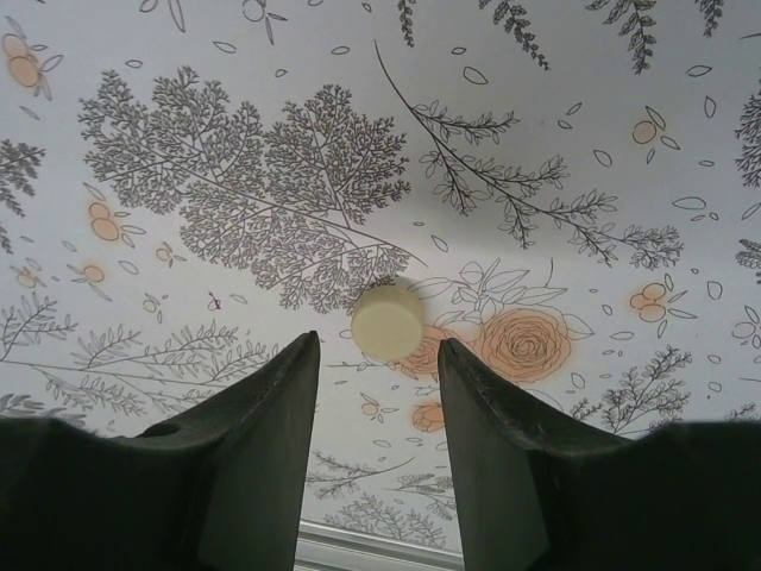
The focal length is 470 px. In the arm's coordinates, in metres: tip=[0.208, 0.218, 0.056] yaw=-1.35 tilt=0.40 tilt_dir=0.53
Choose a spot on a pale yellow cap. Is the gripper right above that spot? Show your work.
Pale yellow cap: pixel (387, 322)
Going straight down, the gripper lands at: (392, 282)
Error right in the image ≈ -0.001 m
Error up in the image ≈ -0.013 m
Image right, in the arm's axes = (cos(yaw), sin(yaw)) = (cos(-1.35), sin(-1.35)) = (0.219, -0.976)
Image up, in the arm's axes = (-sin(yaw), cos(yaw)) = (0.976, 0.219)
Move = error right · image right + error up · image up = -0.001 · (0.219, -0.976) + (-0.013) · (0.976, 0.219) = (-0.013, -0.002) m
Goal = tip + move = (0.208, 0.218) + (-0.013, -0.002) = (0.195, 0.216) m
Distance to move = √((-0.013)² + (-0.002)²) = 0.013 m
Lined up (within 0.02 m)? 0.013 < 0.02, so yes
